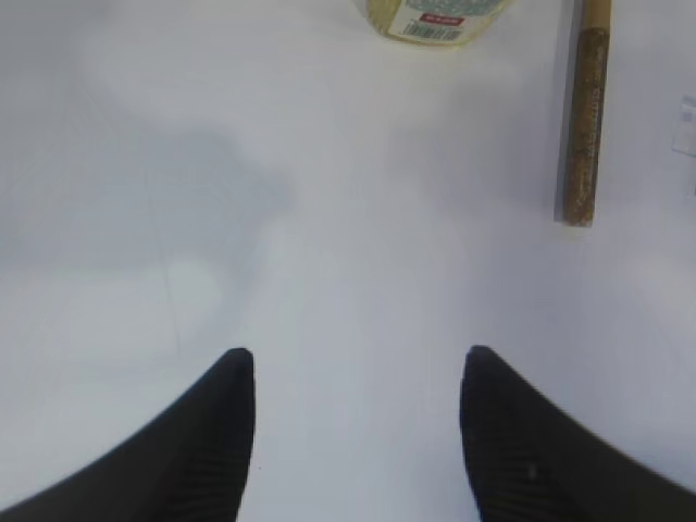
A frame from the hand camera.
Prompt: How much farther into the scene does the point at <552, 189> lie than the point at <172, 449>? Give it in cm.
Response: 19.9

